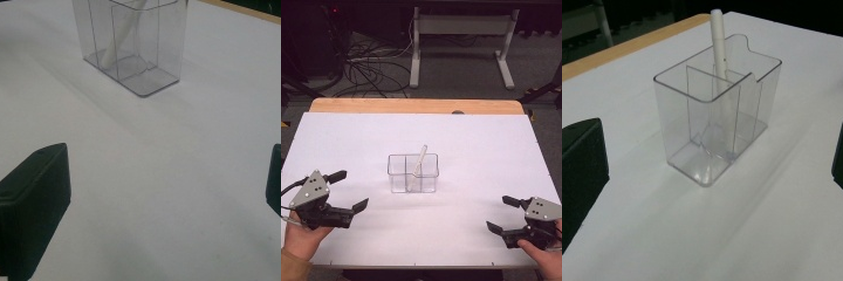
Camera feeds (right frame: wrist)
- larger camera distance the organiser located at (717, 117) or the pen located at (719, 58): The pen
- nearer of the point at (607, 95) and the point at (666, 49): The point at (607, 95)
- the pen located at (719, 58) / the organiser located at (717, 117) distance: 75 mm
